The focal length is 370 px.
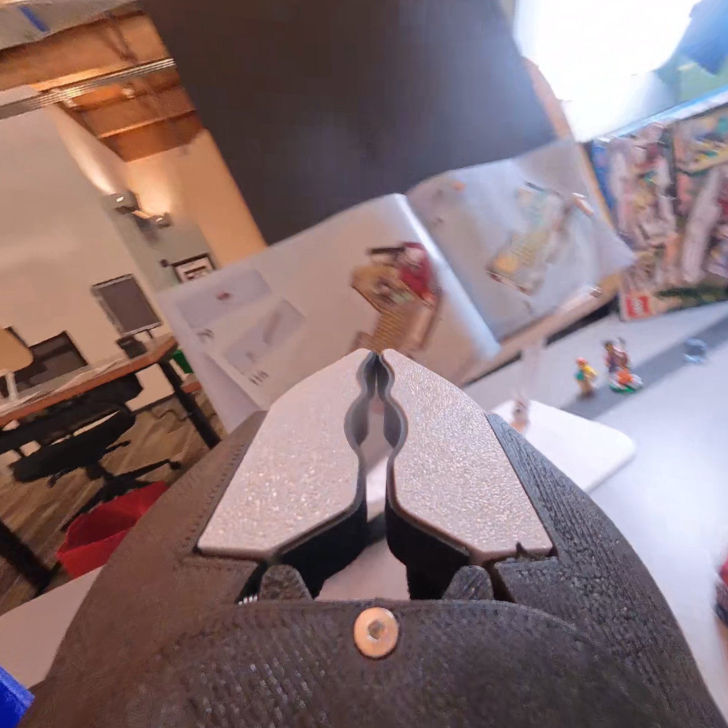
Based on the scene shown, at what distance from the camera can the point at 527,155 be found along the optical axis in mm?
321

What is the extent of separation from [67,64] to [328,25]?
4.81m

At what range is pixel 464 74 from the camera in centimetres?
31.1

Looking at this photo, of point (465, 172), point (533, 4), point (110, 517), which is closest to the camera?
point (465, 172)

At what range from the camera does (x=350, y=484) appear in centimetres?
7.5

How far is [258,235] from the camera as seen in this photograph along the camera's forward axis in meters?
0.26

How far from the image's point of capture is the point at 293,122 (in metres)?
0.27

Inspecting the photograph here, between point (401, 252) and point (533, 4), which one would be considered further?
point (533, 4)

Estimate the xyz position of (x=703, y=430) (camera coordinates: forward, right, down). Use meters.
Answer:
(0.334, 0.325, 0.064)

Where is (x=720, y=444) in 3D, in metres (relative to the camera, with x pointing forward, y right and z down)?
(0.313, 0.321, 0.073)

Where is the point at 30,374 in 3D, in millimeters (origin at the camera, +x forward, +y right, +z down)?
(2368, -2041, 75)

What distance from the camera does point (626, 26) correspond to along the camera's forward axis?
493 millimetres

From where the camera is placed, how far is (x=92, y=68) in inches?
143.05

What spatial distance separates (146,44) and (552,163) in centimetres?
486.0

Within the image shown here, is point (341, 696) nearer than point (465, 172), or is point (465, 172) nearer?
point (341, 696)

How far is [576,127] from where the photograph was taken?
56.6cm

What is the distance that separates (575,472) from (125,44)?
4770 mm

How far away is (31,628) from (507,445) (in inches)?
23.95

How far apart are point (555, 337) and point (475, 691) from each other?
2.781ft

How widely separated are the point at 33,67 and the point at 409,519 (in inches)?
202.74

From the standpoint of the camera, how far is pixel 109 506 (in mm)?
1795

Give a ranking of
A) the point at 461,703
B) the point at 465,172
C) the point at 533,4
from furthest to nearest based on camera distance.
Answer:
the point at 533,4, the point at 465,172, the point at 461,703
